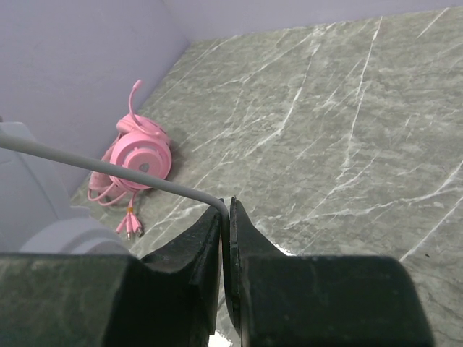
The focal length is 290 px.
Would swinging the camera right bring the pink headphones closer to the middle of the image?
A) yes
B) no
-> B
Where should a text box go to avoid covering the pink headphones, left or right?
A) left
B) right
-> B
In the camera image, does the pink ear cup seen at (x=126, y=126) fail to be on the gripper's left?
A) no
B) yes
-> A
